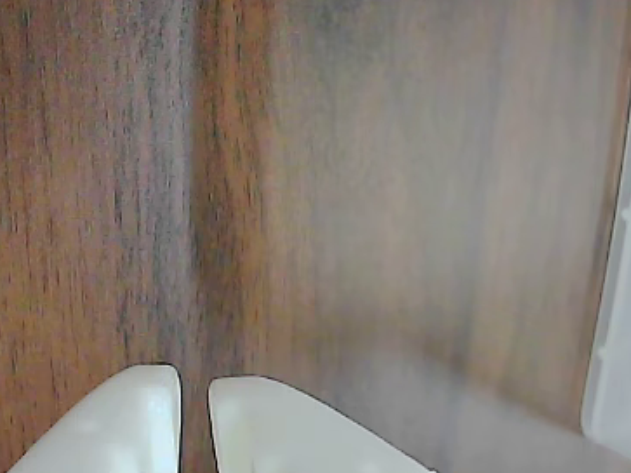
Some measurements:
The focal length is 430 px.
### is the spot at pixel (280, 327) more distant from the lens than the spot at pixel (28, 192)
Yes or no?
yes

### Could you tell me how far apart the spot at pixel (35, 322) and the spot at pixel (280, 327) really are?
7.8 centimetres or so.

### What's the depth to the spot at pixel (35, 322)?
It's roughly 12.2 centimetres from the lens.

